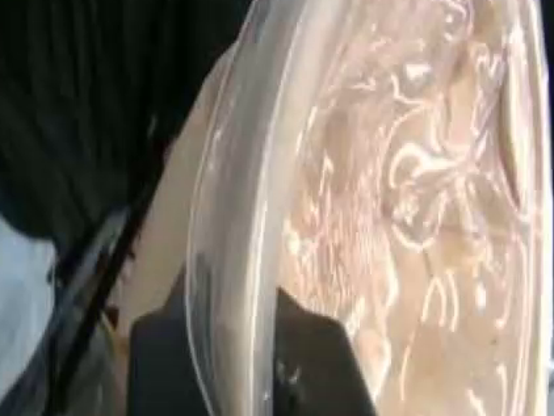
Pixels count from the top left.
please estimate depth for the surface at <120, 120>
The estimated depth of the surface at <120, 120> from the camera is 91.0 cm.
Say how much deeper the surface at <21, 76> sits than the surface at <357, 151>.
Relative to the camera, the surface at <21, 76> is deeper than the surface at <357, 151> by 66.1 cm.
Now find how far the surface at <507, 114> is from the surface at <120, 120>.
Between the surface at <120, 120> and the surface at <507, 114>, the distance is 76.8 cm.
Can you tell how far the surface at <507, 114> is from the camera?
The distance between the camera and the surface at <507, 114> comes out to 20.3 cm.
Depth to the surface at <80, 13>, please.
From the viewpoint of this photo, the surface at <80, 13> is 85.6 cm away.
